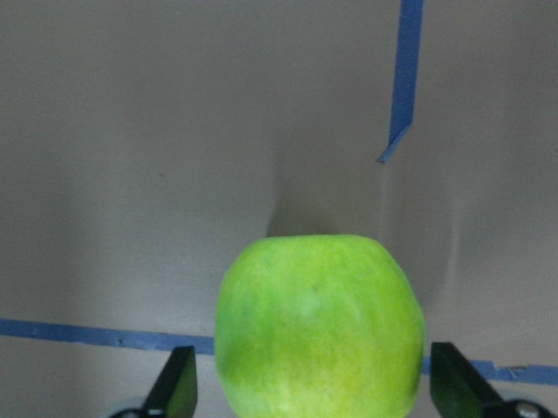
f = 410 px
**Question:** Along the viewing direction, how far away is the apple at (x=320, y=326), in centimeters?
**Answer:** 13.6

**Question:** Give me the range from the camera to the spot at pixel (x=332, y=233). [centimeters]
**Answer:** 19.8

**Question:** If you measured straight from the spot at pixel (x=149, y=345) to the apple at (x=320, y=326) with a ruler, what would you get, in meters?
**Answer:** 0.121

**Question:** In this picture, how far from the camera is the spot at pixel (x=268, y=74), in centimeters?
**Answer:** 19.1

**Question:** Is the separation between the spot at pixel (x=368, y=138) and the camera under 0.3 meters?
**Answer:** yes

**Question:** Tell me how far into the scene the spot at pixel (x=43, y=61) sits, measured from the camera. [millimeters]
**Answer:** 203

